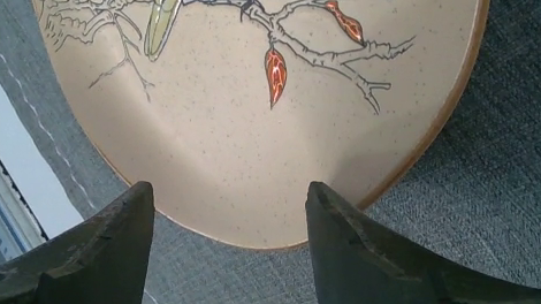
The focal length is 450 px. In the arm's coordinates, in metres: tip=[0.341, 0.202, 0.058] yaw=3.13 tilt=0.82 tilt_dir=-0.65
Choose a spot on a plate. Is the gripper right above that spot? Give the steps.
Plate: pixel (254, 38)
Going straight down, the gripper lands at: (281, 158)
Gap right in the image ≈ -0.016 m
Gap up in the image ≈ 0.043 m
Image right, in the arm's axes = (cos(yaw), sin(yaw)) = (cos(3.13), sin(3.13)) = (-1.000, 0.012)
Image up, in the arm's axes = (-sin(yaw), cos(yaw)) = (-0.012, -1.000)
Move = gap right × image right + gap up × image up = -0.016 × (-1.000, 0.012) + 0.043 × (-0.012, -1.000) = (0.015, -0.043) m
Goal = tip + move = (0.341, 0.202) + (0.015, -0.043) = (0.356, 0.159) m
Distance to move = √(0.015² + (-0.043)²) = 0.046 m
Lined up (within 0.02 m)? 0.046 ≥ 0.02, so no
